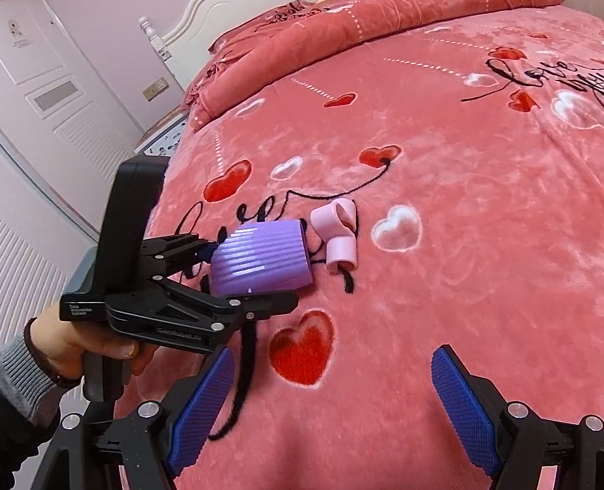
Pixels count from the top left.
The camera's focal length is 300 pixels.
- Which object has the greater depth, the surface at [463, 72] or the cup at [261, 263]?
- The surface at [463, 72]
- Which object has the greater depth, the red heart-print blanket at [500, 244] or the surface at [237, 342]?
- The surface at [237, 342]
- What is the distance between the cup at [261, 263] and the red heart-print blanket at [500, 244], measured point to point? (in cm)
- 17.8 centimeters
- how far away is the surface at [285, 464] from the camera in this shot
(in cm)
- 15.3 centimeters
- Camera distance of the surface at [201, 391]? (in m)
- 0.085 meters
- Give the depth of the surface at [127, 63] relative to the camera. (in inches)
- 55.7 inches
